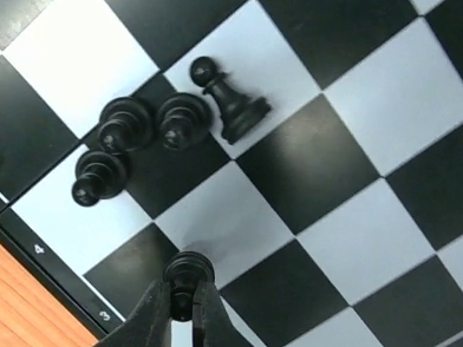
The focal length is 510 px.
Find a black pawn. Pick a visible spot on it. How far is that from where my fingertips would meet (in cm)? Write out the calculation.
Where the fingertips would meet: at (185, 294), depth ≈ 14.9 cm
Black pawn: at (242, 109), depth ≈ 13.2 cm
Ahead = object depth − fingertip depth = 13.2 − 14.9 = -1.7 cm
Right of the fingertips ≈ 1.6 cm
Down from the fingertips ≈ -5.0 cm
Distance = √(ahead² + right² + down²) = √((-1.7)² + 1.6² + (-5.0)²) = 5.5 cm
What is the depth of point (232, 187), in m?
0.153
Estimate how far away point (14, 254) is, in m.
0.165
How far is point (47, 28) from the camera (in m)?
0.138
